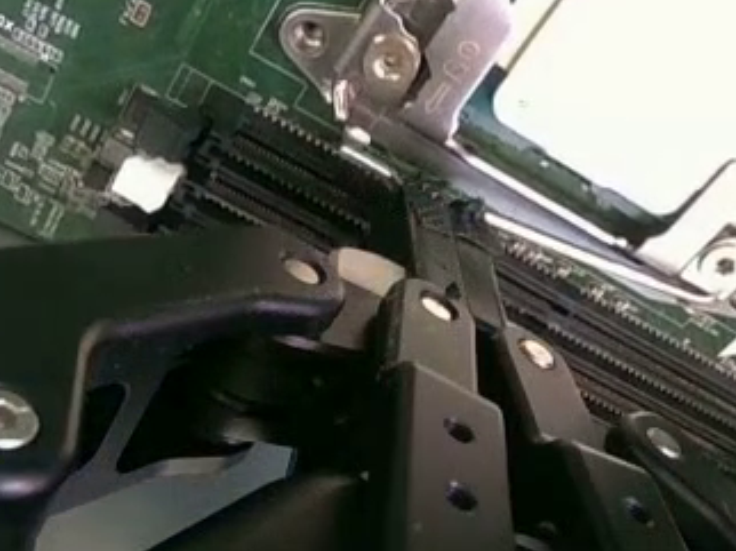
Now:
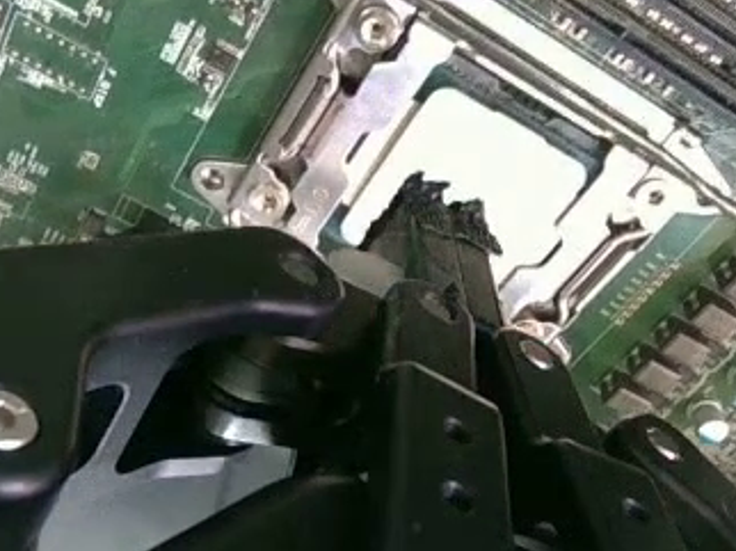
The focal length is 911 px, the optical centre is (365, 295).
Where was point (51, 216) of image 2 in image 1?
[81, 97]
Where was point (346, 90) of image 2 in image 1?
out of view
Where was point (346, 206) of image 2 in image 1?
[502, 70]
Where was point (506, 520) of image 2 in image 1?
on the gripper
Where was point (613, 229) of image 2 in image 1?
out of view
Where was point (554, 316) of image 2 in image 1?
out of view
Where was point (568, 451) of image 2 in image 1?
on the gripper
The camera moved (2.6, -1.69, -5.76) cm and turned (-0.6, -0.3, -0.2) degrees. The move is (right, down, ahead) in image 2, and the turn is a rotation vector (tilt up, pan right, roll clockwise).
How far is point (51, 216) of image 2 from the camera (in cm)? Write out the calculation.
Same point in image 1: (81, 97)
Lens distortion: small
With the camera's turn undone = (81, 97) rotated by (0.6, 0.3, 0.2) degrees = (86, 86)
Parallax in y = 86 − 216 = -130 px
Pixels from centre = 86 − 295 = -209 px
Depth = (focal length × move down − pixels from centre × move ahead) ÷ parallax = (911 × (-1.69) − (-209) × (-5.76)) ÷ (-130) = (-1539.59 − 1203.84) ÷ (-130) = -2743.43 ÷ (-130) = 21.1 cm
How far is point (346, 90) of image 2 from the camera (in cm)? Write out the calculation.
Same point in image 1: out of view, so can't triangulate
Depth by eye ≈ 18.4 cm
